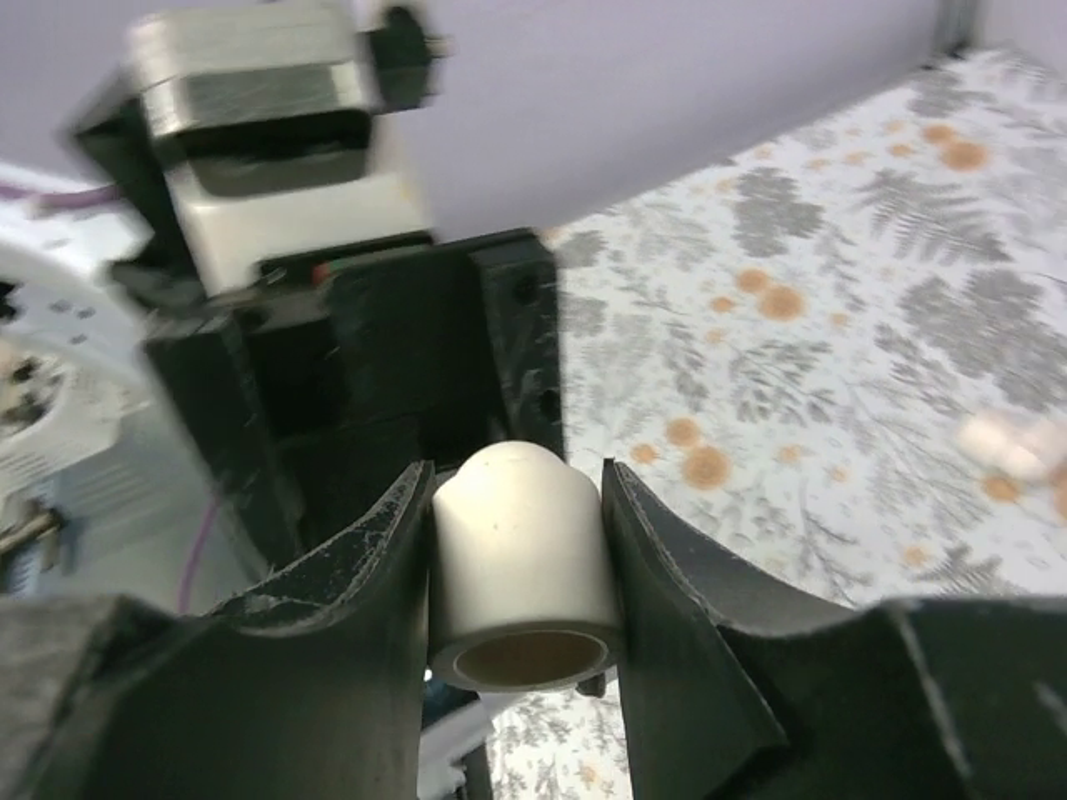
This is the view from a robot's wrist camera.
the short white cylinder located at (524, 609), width The real width of the short white cylinder located at (524, 609) is roughly 1.2 in.
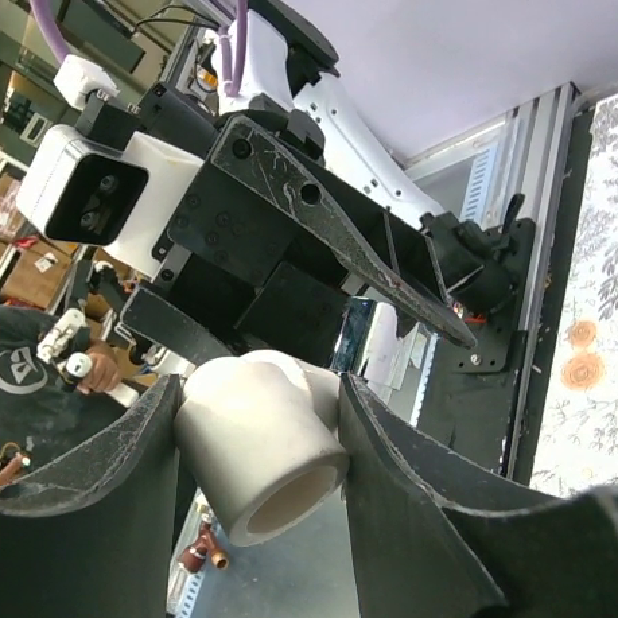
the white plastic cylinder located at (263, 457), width The real width of the white plastic cylinder located at (263, 457) is roughly 1.2 in.
